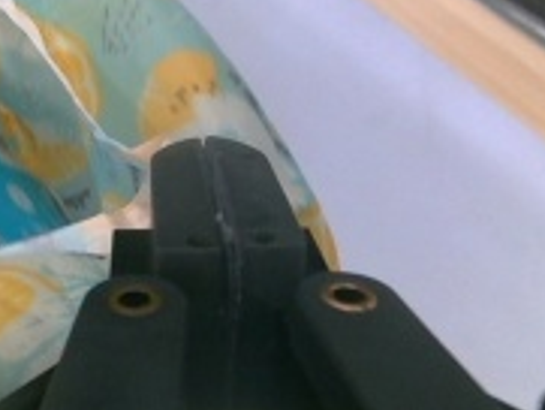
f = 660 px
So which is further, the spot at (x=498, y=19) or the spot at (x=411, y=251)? the spot at (x=498, y=19)
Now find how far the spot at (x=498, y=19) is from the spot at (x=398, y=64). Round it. 10cm
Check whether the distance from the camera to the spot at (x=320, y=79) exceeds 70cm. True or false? false
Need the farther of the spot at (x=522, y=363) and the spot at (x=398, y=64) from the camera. the spot at (x=398, y=64)
